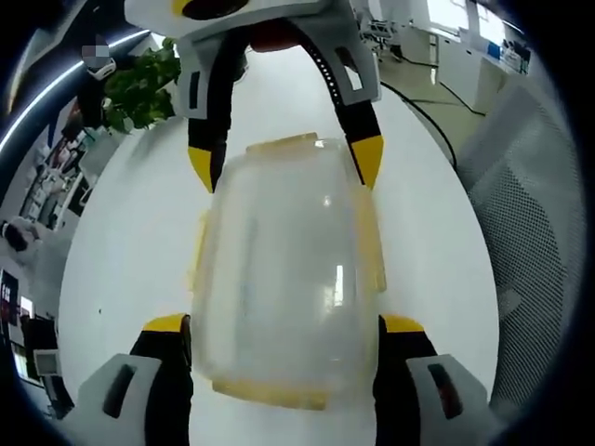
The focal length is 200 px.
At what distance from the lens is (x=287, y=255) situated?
0.161 metres

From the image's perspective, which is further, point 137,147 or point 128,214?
point 137,147

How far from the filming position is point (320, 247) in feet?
0.513

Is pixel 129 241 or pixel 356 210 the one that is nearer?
pixel 356 210

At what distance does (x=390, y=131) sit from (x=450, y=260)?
0.184 meters

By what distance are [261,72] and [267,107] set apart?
1.009 feet

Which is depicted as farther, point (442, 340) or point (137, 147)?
point (137, 147)

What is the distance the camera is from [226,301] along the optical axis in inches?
6.21

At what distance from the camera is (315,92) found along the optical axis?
32.1cm

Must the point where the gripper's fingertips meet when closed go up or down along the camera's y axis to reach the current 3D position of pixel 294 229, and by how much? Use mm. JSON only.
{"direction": "up", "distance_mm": 46}

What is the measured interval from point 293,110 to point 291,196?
214mm

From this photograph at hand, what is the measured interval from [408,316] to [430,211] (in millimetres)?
105

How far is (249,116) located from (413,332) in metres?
0.400

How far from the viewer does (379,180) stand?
7.67 inches

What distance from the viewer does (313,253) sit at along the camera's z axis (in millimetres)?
156

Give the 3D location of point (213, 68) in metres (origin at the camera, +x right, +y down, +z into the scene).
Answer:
(-0.049, -0.095, 0.084)

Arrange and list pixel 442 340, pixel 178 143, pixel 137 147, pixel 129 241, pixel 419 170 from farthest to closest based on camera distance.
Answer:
pixel 137 147
pixel 178 143
pixel 129 241
pixel 419 170
pixel 442 340

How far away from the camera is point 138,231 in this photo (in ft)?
0.935

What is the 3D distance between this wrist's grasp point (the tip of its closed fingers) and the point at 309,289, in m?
0.024

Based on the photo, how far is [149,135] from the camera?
573 mm

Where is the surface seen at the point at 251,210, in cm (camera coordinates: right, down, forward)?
(-4.0, -1.4, 18.6)

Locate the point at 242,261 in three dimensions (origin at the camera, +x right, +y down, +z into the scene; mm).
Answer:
(-46, 32, 170)

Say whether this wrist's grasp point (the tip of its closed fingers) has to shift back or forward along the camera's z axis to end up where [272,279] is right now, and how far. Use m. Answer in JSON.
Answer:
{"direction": "forward", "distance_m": 0.031}

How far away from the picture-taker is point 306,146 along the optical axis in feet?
0.648

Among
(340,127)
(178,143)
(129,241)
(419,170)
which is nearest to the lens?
(419,170)

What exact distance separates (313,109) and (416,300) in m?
0.311

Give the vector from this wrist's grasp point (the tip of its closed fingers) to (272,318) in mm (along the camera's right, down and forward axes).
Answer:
(-14, 22, 17)
